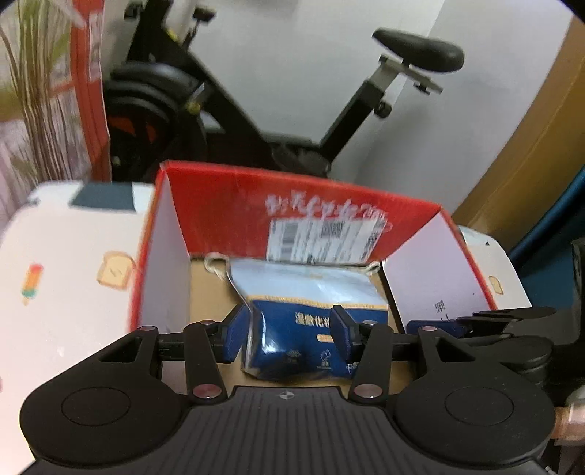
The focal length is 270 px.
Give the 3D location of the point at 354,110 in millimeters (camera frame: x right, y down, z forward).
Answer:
(178, -367, 660)

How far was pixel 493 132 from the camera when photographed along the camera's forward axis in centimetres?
48.6

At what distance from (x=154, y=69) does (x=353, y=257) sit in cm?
61.1

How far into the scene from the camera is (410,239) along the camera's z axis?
1.084 feet

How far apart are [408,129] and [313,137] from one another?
1.211ft

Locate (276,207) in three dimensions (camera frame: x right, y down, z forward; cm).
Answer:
(-1.1, -3.7, 25.4)

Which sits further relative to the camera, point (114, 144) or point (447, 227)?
point (114, 144)

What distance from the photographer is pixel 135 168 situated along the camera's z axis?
0.676 meters

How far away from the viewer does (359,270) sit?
0.347m

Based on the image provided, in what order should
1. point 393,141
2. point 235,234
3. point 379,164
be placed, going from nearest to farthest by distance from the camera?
point 235,234 < point 393,141 < point 379,164

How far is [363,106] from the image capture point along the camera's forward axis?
647 mm

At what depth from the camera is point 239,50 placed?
0.719 m

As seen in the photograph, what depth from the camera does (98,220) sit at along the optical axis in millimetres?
286

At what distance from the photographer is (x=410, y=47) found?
1.585ft

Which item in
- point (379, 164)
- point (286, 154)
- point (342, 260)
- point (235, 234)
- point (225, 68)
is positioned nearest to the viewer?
point (235, 234)

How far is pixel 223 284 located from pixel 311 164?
405mm

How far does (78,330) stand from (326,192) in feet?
0.923

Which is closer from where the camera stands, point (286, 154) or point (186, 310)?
point (186, 310)

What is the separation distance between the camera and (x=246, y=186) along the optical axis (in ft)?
0.753

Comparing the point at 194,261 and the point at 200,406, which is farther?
the point at 194,261

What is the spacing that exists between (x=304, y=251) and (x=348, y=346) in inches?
8.23

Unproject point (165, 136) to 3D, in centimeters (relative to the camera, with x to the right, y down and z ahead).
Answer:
(-32.2, -29.0, 62.5)

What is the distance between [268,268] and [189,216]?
0.302 ft
